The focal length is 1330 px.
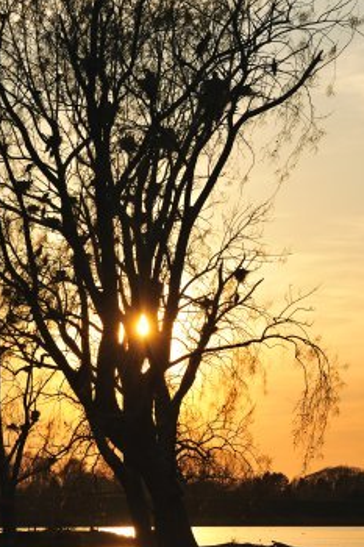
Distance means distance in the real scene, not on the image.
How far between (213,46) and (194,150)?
260 centimetres

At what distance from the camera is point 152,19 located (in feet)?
106

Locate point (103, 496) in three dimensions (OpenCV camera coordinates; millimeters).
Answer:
(-2290, 6503, 39313)

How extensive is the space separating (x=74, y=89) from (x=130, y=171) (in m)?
2.53

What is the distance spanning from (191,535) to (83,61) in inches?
482

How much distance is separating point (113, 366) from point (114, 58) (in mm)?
7430

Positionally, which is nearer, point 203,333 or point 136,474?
point 203,333

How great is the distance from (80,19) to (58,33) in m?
0.65

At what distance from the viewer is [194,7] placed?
1279 inches

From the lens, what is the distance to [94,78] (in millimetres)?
30522

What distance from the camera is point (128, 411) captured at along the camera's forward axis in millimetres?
31629

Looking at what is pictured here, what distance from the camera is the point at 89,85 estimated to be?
30.7 metres

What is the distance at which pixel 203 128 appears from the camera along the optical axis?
3221 cm

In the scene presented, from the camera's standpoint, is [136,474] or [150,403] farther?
[136,474]

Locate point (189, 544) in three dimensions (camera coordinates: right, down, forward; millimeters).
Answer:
(191, 6831, 34056)

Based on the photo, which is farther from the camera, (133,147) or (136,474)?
(136,474)

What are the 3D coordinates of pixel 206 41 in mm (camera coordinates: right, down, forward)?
(615, -5671, 32376)

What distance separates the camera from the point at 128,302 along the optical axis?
3547 centimetres

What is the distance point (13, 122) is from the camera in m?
32.1

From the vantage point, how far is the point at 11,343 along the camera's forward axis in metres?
34.1

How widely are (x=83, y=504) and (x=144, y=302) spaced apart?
966 centimetres
